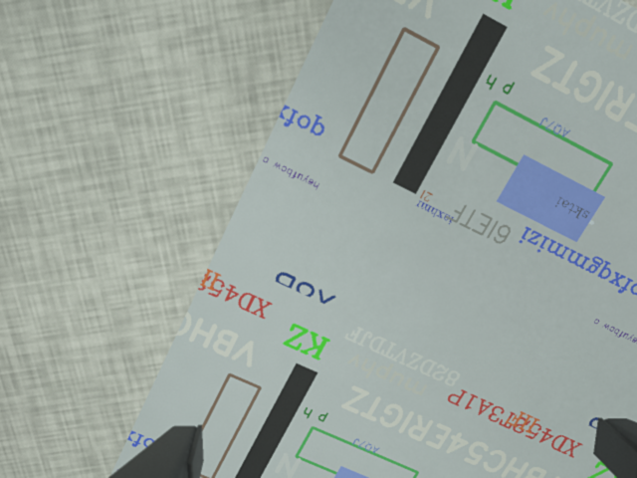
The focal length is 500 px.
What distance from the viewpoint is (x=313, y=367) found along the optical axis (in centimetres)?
18.5

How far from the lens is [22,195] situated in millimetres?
163

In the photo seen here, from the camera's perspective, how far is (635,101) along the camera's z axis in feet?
0.562

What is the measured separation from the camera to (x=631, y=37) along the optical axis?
167 mm

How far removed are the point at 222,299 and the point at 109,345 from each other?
1.76 inches

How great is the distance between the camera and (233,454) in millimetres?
192

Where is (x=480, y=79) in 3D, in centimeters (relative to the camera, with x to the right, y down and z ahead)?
(5.2, -5.1, 16.6)

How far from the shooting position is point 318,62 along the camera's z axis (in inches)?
6.33

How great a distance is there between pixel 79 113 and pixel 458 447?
18.3 centimetres

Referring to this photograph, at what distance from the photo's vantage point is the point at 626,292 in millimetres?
187

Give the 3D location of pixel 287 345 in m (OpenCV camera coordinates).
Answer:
(-0.012, 0.039, 0.183)

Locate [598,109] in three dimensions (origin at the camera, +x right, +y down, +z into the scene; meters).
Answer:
(0.091, -0.042, 0.171)

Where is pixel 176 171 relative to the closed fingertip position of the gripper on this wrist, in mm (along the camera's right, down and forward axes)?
(-68, -72, 39)

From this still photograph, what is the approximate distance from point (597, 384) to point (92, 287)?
0.619ft

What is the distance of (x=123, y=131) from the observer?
0.161m

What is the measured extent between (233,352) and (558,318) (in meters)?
0.118

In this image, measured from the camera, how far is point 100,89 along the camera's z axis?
158 millimetres

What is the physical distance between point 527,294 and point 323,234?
0.076 metres

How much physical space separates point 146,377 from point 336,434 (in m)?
0.075
